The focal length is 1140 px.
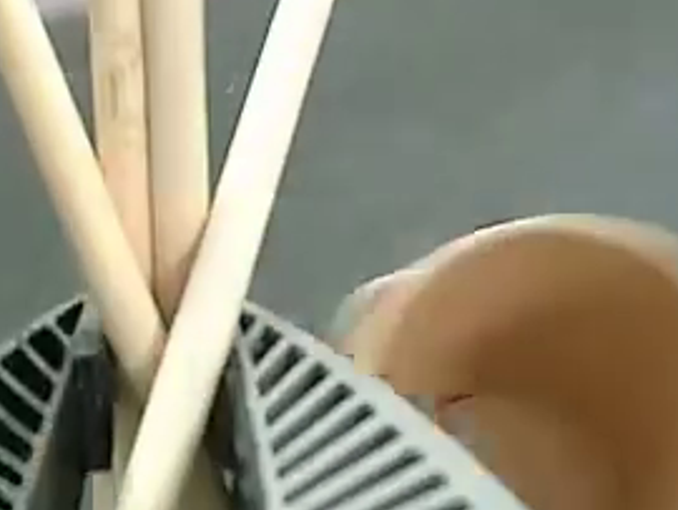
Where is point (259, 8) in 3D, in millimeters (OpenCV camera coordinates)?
(-37, -118, 542)

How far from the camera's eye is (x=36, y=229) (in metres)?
0.48

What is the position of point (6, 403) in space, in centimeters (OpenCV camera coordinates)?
(-3.3, 1.5, 11.3)

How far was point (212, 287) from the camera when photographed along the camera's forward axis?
126 mm

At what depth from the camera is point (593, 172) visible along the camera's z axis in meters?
0.49

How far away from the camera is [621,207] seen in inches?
18.92

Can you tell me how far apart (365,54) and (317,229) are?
9.5 cm

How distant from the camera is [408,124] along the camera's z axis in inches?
19.60

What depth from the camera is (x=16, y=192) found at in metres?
0.49

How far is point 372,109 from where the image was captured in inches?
19.78

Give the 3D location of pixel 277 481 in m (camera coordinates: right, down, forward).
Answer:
(-0.005, 0.019, 0.101)

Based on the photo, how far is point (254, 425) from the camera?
109 millimetres

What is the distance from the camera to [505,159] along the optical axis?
1.608 ft
